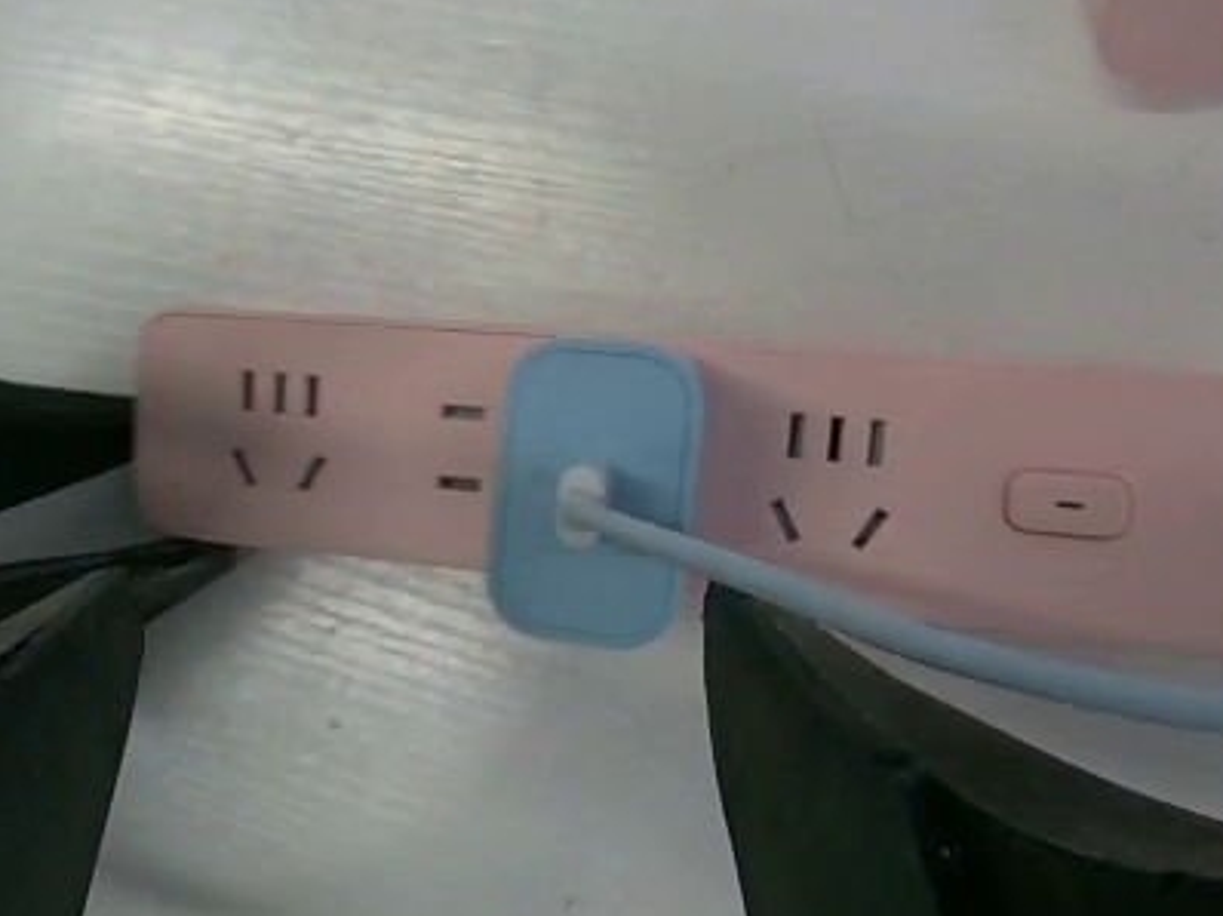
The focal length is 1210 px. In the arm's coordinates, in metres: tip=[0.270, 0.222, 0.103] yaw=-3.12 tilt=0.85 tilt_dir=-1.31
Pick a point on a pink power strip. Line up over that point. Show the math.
Pink power strip: pixel (990, 496)
Going straight down, the gripper lands at: (469, 572)
Error right in the image ≈ 0.075 m
Error up in the image ≈ 0.008 m
Image right, in the arm's axes = (cos(yaw), sin(yaw)) = (cos(-3.12), sin(-3.12)) = (-1.000, -0.022)
Image up, in the arm's axes = (-sin(yaw), cos(yaw)) = (0.022, -1.000)
Move = error right × image right + error up × image up = 0.075 × (-1.000, -0.022) + 0.008 × (0.022, -1.000) = (-0.075, -0.010) m
Target = tip + move = (0.270, 0.222) + (-0.075, -0.010) = (0.195, 0.212) m
Length of the move = √((-0.075)² + (-0.010)²) = 0.076 m
Already lined up (within 0.02 m)? 0.076 ≥ 0.02, so no
